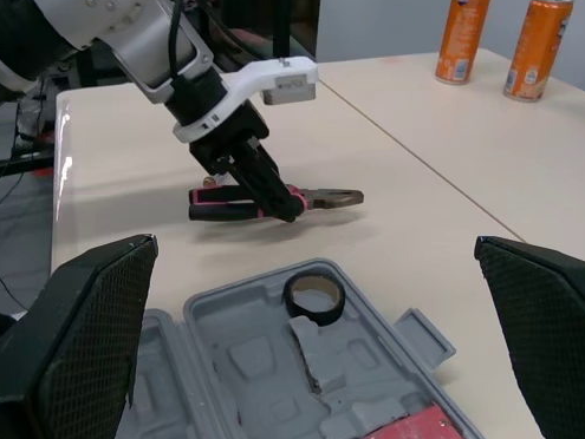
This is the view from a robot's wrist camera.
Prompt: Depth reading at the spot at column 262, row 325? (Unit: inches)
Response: ~12.4 in

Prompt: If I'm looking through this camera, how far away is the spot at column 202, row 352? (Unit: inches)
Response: ~11.1 in

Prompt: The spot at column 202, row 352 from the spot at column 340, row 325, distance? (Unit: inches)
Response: ~3.7 in

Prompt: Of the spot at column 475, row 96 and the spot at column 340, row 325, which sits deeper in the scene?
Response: the spot at column 475, row 96

